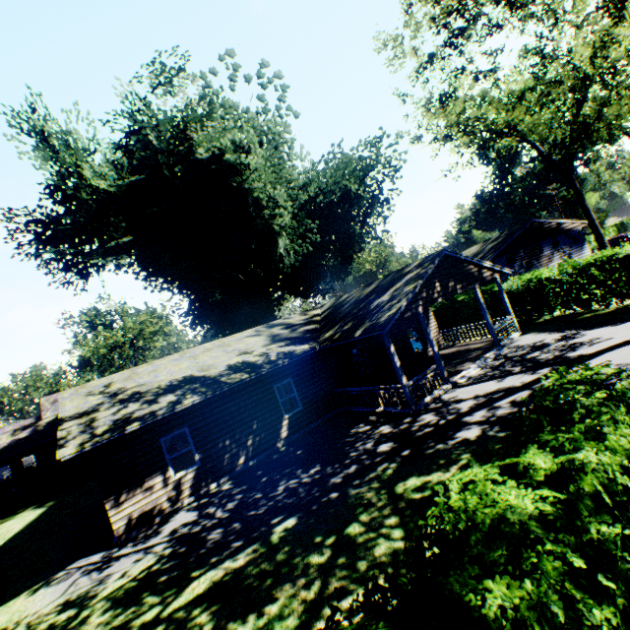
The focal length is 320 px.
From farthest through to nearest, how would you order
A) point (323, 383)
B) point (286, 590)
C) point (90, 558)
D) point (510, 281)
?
point (510, 281) → point (323, 383) → point (90, 558) → point (286, 590)

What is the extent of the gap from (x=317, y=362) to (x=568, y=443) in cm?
1273

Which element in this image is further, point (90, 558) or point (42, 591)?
point (90, 558)

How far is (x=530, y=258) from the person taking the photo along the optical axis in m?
28.1

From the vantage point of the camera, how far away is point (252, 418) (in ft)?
45.3

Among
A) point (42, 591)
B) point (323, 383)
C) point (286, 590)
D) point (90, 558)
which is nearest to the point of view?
point (286, 590)

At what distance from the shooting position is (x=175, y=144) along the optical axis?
2123 centimetres

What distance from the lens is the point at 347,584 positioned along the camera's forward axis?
18.6ft

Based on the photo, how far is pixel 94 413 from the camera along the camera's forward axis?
1173 centimetres

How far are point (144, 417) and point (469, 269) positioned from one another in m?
16.3

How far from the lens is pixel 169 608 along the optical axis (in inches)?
265

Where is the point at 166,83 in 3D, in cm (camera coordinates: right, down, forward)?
(-989, -1548, 2103)

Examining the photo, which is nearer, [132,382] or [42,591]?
[42,591]

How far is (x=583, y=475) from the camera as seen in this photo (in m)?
3.26

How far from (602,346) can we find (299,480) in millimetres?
12246

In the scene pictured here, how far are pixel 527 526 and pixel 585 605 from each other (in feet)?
1.85

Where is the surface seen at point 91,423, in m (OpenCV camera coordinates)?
(-7.83, 3.80, 11.01)

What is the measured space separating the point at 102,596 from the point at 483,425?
11289mm

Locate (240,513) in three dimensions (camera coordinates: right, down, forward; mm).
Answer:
(-2282, 6090, 9672)

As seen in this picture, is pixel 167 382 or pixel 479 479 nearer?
pixel 479 479

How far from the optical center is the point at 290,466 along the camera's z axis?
38.7ft

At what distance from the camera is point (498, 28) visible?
647 inches

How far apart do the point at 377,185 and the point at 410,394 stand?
1709 cm
